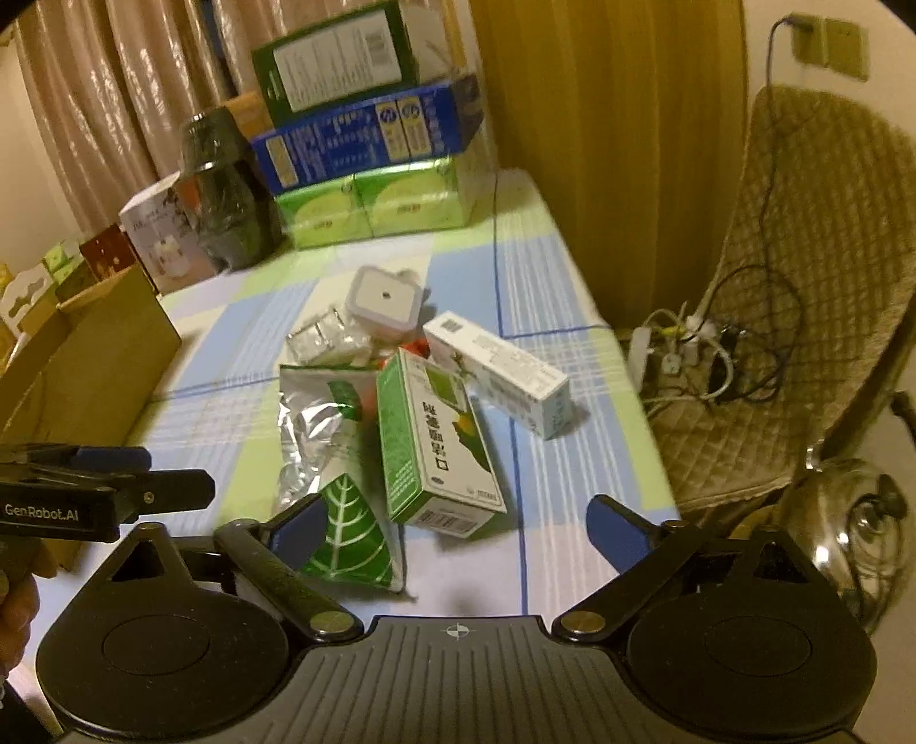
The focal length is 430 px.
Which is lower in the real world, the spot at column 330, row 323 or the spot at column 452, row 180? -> spot at column 330, row 323
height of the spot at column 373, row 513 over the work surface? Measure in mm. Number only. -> 25
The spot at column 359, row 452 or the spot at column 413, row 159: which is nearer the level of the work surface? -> spot at column 359, row 452
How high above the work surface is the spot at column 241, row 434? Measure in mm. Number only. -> 0
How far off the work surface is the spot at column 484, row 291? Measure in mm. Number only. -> 0
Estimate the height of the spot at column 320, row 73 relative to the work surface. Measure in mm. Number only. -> 246
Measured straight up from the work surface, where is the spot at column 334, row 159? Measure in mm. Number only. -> 126
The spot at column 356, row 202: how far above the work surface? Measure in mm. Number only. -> 61
